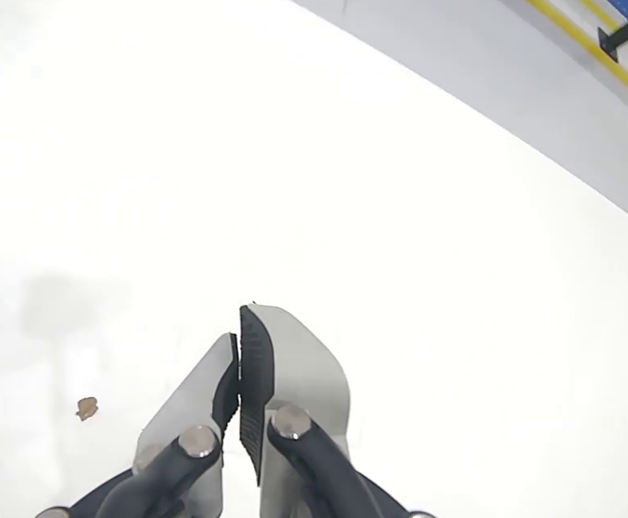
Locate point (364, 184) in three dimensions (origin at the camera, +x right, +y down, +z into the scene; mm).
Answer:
(39, -58, 349)

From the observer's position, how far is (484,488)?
0.320 m

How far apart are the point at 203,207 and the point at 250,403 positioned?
19.6 cm

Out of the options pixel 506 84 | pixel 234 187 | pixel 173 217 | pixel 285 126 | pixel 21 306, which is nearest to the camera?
pixel 21 306

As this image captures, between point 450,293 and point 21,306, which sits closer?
point 21,306

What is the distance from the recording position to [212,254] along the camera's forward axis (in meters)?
0.268

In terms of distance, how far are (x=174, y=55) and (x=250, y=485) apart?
12.24 inches

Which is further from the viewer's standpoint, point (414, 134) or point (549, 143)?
point (549, 143)

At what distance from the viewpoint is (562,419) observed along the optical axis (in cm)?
38.4

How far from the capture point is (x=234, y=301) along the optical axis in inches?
10.46

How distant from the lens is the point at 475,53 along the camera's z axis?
161.6 centimetres

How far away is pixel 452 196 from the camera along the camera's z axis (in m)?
0.394

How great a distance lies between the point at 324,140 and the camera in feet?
1.121

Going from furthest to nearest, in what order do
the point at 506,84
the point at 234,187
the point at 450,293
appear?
the point at 506,84 > the point at 450,293 > the point at 234,187

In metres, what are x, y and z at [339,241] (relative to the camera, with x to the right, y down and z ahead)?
(0.017, -0.010, 0.321)

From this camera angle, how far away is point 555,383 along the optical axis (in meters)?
0.393

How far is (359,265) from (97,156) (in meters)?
0.206

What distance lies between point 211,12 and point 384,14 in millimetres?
1278

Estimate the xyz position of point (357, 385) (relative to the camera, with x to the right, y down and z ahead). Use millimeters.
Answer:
(30, 97, 292)

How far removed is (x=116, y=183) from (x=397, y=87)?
0.275 metres

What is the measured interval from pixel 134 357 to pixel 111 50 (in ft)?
0.715

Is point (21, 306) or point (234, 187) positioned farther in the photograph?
point (234, 187)

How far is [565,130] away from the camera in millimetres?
1799
